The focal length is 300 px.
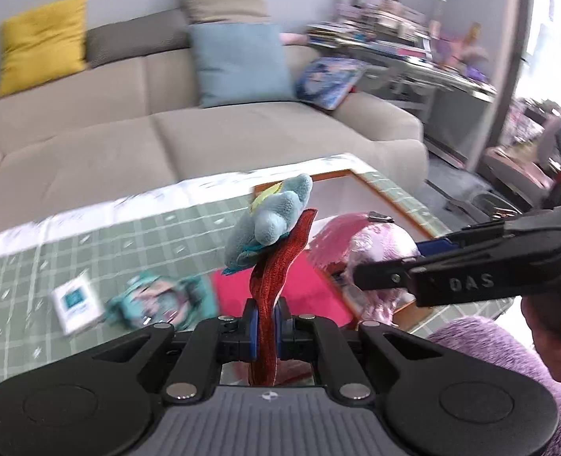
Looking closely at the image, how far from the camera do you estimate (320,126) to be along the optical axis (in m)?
1.025

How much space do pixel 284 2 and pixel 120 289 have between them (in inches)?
63.47

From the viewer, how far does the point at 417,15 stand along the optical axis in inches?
58.30

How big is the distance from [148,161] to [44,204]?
1.036 feet

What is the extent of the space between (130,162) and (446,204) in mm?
1522

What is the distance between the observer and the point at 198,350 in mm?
74

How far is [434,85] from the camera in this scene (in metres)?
1.407

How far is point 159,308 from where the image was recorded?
0.377 metres

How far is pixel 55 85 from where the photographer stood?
2.791 feet

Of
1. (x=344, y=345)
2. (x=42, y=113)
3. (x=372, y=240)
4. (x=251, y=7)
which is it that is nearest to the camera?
(x=344, y=345)

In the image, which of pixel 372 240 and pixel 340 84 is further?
pixel 340 84

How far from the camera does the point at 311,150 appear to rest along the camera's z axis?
0.877m

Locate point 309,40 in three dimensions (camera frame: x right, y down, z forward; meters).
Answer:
(0.174, -1.065, 1.431)

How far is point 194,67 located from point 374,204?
103.7 centimetres

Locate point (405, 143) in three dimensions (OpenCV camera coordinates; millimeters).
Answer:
(507, -343, 1083)

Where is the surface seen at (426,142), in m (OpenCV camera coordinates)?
(1.190, -0.699, 2.126)

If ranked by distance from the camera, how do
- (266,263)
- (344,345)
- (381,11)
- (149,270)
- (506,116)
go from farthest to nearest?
(506,116), (381,11), (149,270), (266,263), (344,345)

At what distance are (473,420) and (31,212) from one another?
82.3 cm

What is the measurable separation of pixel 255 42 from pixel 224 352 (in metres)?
1.346

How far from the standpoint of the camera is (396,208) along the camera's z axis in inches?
18.62

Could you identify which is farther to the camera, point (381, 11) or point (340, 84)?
point (381, 11)

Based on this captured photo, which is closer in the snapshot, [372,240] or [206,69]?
[372,240]

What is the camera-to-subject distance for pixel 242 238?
0.152 meters
